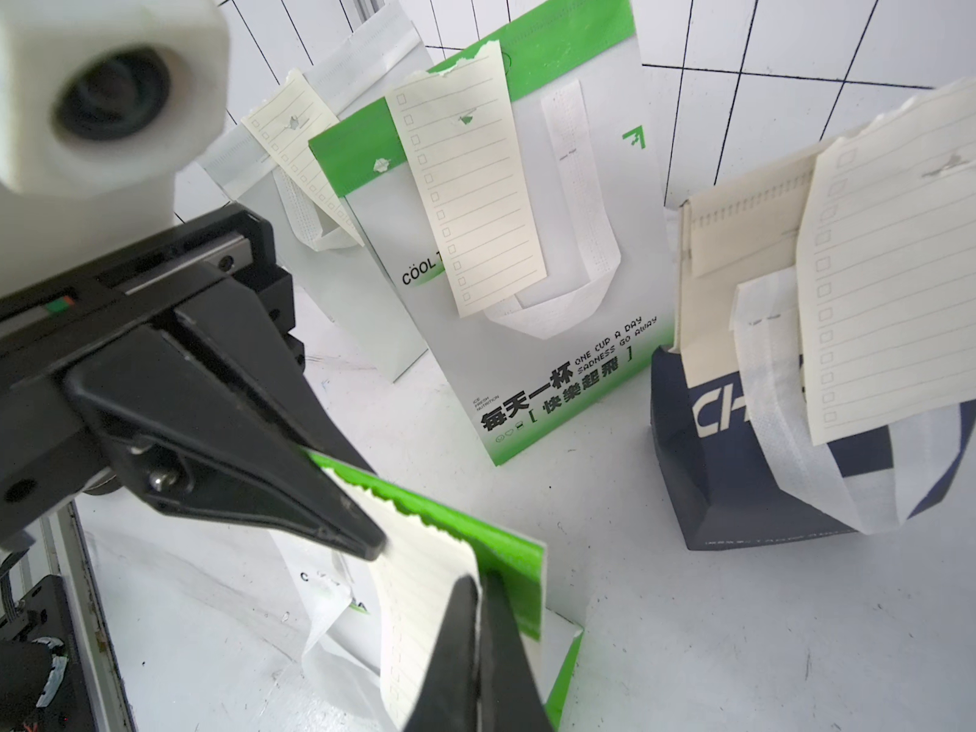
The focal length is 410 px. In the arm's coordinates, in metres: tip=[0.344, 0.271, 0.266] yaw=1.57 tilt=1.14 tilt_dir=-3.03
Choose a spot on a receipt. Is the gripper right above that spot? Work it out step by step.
Receipt: at (413, 570)
Where the gripper would land: (555, 674)
Offset right in the image ≈ -0.018 m
Offset up in the image ≈ 0.008 m
Image right, in the arm's axes = (cos(yaw), sin(yaw)) = (cos(1.57), sin(1.57)) = (0.001, 1.000)
Image up, in the arm's axes = (-sin(yaw), cos(yaw)) = (-1.000, 0.001)
Move = offset right * image right + offset up * image up = -0.018 * (0.001, 1.000) + 0.008 * (-1.000, 0.001) = (-0.008, -0.018) m
Target = tip + move = (0.344, 0.271) + (-0.008, -0.018) = (0.336, 0.253) m
Distance to move = sqrt((-0.008)^2 + (-0.018)^2) = 0.01970 m
Lined up (within 0.02 m)? 0.01970 < 0.02, so yes
